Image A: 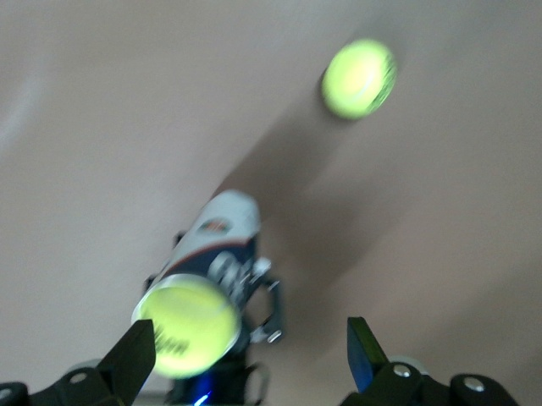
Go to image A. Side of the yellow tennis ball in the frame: right.
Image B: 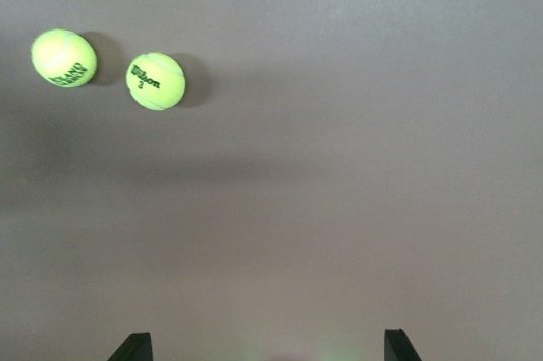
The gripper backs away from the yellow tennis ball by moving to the right.
